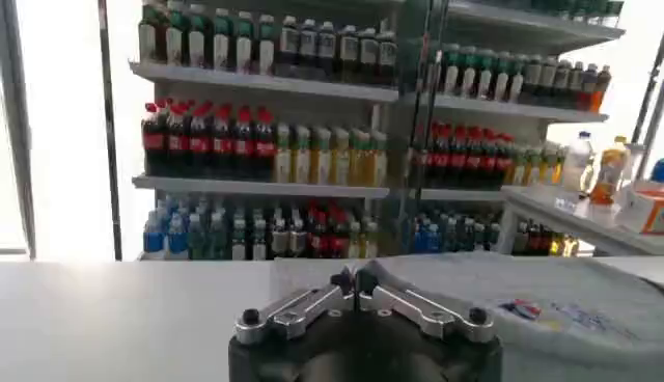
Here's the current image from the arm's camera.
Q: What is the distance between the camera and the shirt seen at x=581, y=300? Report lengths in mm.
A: 463 millimetres
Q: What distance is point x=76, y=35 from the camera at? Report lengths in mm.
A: 1520 millimetres
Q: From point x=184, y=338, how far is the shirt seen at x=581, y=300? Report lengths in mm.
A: 500 millimetres
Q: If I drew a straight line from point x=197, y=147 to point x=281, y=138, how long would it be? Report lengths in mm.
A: 279 millimetres
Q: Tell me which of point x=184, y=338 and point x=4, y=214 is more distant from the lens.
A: Point x=4, y=214
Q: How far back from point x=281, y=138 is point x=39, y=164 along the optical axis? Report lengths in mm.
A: 432 millimetres
